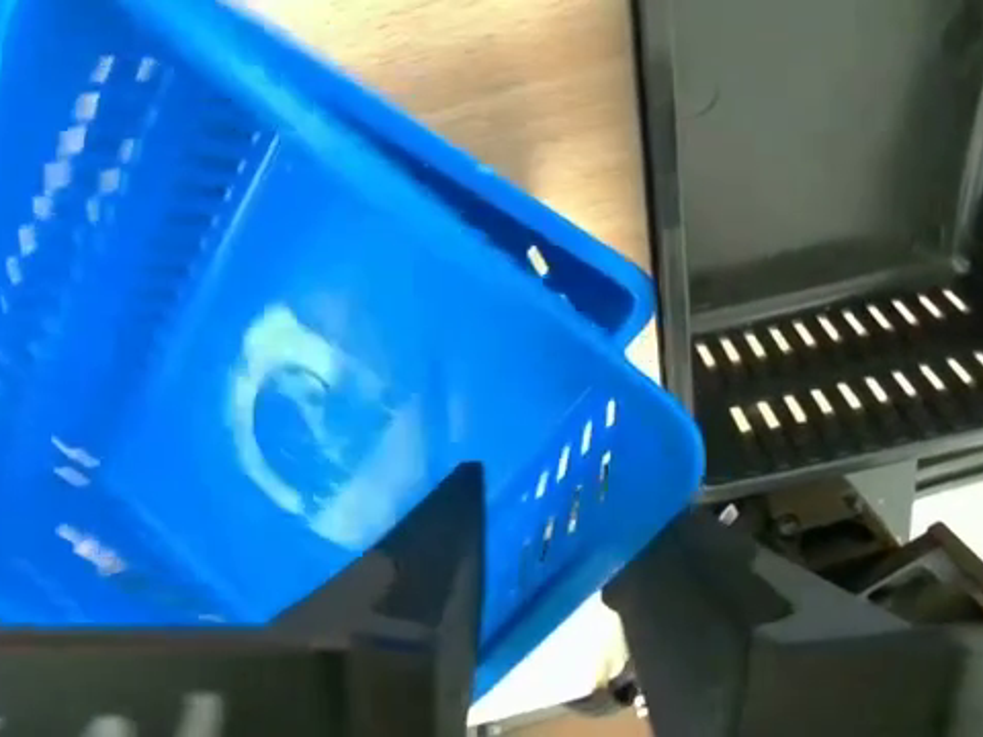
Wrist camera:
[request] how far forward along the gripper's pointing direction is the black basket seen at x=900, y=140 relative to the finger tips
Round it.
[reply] 0.09 m
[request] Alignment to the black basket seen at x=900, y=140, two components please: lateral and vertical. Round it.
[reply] 0.10 m right, then 0.05 m up
